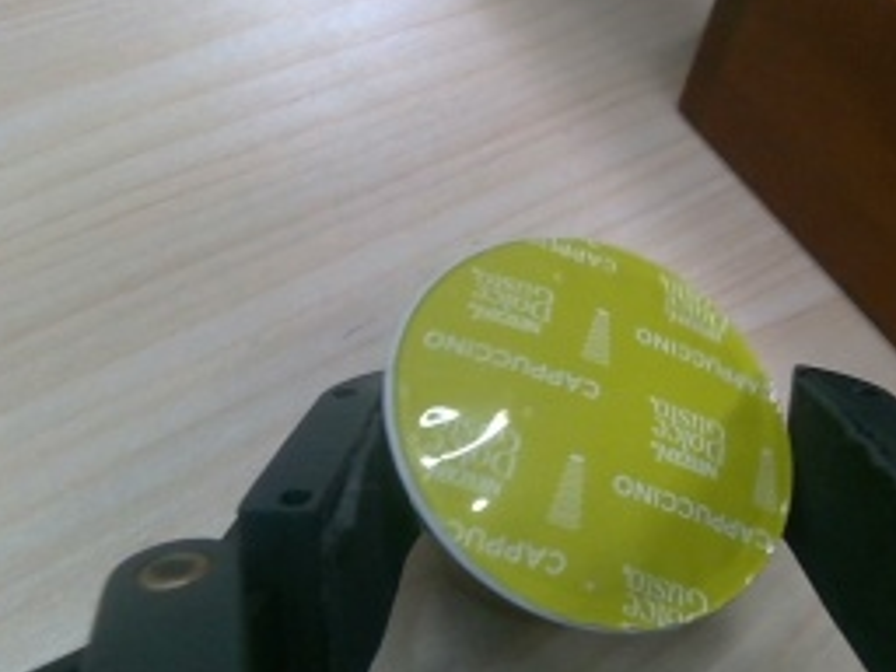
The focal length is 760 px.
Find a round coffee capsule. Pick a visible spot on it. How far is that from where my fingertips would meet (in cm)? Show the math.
Where the fingertips would meet: at (590, 428), depth ≈ 11.4 cm
Round coffee capsule: at (589, 428), depth ≈ 8.5 cm
Forward = object depth - fingertip depth = 8.5 - 11.4 = -2.9 cm
Right of the fingertips ≈ -0.2 cm
Down from the fingertips ≈ -0.2 cm
Straight-line distance = sqrt(forward^2 + right^2 + down^2) = sqrt((-2.9)^2 + (-0.2)^2 + (-0.2)^2) = 2.9 cm
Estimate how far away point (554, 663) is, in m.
0.114
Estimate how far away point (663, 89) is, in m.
0.169
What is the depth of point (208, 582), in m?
0.064
